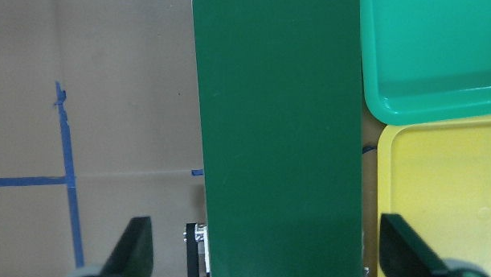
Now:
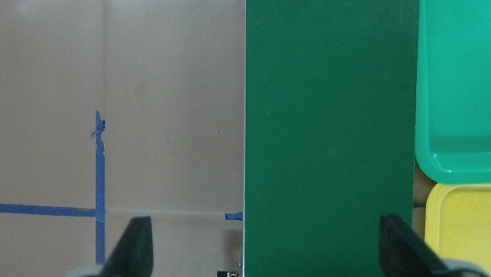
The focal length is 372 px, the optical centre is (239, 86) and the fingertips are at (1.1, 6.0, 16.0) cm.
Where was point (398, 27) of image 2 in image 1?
out of view
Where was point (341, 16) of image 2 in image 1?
out of view
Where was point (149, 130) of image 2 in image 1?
[110, 96]
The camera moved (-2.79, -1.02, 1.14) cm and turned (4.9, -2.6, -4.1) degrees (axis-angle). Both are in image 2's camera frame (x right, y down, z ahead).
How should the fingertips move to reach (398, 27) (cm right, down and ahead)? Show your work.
Same point in image 1: out of view, so can't triangulate
Estimated depth ≈ 31.5 cm
Right of the camera = (x - centre x) × depth / focal length = (398 - 239) × 31.5 / 372 = 13.5 cm
Down from the camera = (y - centre y) × depth / focal length = (27 - 86) × 31.5 / 372 = -5.0 cm
From the fingertips = (right, down, depth) - fingertips = (13.5, -5.0, 31.5) - (1.1, 6.0, 16.0) = (12.4, -11.0, 15.5) cm
Between the fingers? no
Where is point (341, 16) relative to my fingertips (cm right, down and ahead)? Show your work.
Same point in image 1: out of view, so can't triangulate
Estimated depth ≈ 31.6 cm
Right of the camera = (x - centre x) × depth / focal length = (341 - 239) × 31.6 / 372 = 8.7 cm
Down from the camera = (y - centre y) × depth / focal length = (16 - 86) × 31.6 / 372 = -5.9 cm
From the fingertips = (right, down, depth) - fingertips = (8.7, -5.9, 31.6) - (1.1, 6.0, 16.0) = (7.6, -11.9, 15.6) cm
Between the fingers? no
